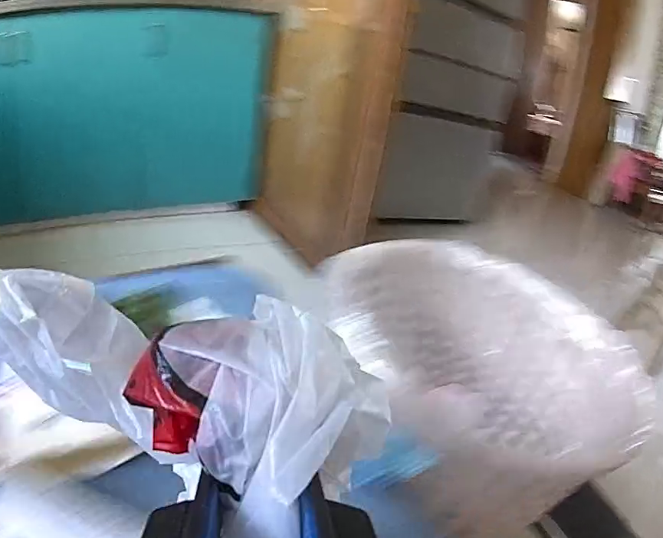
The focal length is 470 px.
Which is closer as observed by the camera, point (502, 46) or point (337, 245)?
point (337, 245)

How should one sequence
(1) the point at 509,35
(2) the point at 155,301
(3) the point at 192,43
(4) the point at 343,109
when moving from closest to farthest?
(2) the point at 155,301
(4) the point at 343,109
(3) the point at 192,43
(1) the point at 509,35

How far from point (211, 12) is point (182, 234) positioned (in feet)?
2.492

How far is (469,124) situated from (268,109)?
0.838 meters

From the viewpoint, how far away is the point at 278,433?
0.096 m

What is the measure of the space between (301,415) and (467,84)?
193.2 cm

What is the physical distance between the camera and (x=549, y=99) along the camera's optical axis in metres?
4.187

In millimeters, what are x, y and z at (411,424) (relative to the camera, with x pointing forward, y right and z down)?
(253, 47, 85)

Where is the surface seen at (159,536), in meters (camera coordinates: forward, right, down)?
(0.075, -0.032, 0.051)

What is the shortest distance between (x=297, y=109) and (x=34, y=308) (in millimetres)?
1419

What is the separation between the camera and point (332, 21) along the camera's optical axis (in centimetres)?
122.3

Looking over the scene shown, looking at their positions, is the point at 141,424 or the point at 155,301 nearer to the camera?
the point at 141,424

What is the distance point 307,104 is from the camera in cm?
137.8

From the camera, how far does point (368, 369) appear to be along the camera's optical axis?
0.897 feet

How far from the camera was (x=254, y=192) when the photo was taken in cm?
173.9

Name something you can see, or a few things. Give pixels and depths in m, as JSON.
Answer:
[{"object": "crumpled white plastic bag", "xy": [276, 382], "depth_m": 0.103}, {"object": "white lattice basket", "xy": [490, 382], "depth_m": 0.491}]

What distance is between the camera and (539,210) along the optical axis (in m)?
2.870

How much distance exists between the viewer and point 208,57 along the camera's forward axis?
1.408m
